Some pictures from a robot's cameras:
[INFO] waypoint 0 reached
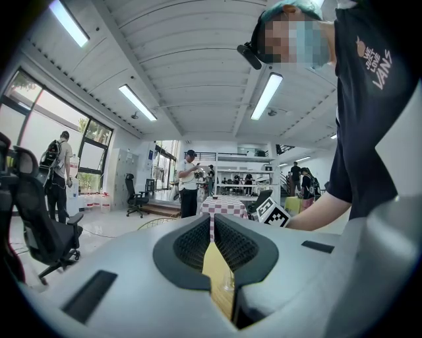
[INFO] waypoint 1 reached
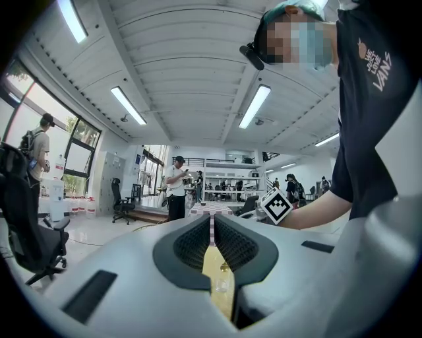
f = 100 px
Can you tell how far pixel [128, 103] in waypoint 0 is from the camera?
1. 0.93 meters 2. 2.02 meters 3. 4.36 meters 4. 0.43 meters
2
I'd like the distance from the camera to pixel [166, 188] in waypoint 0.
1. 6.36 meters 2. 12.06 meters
1
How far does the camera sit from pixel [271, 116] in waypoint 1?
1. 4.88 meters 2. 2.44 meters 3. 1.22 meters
2
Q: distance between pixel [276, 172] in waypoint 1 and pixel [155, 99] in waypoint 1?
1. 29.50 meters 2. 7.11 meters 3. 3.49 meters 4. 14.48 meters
2
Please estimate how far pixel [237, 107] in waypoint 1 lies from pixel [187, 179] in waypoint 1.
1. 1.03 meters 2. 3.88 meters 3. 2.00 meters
3
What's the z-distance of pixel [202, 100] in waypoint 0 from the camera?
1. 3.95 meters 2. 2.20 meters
2
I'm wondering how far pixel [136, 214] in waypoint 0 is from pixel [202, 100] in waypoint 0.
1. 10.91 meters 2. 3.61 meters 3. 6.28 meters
2
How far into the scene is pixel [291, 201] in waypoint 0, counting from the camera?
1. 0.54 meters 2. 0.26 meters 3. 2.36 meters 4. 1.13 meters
3
